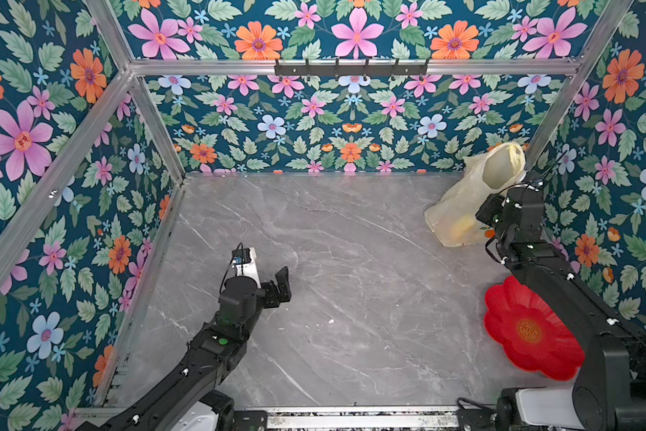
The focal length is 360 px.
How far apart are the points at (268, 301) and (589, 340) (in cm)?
56.6
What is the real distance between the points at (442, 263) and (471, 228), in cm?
14.1
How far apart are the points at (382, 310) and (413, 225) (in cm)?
30.0
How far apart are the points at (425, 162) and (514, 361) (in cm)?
67.0
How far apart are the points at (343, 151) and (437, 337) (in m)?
0.64
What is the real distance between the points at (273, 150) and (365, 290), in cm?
55.3
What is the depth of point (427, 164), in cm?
124.8
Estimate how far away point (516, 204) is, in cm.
65.4
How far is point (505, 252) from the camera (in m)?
0.65
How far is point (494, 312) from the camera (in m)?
0.90
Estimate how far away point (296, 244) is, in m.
1.06
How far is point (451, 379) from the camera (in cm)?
82.5
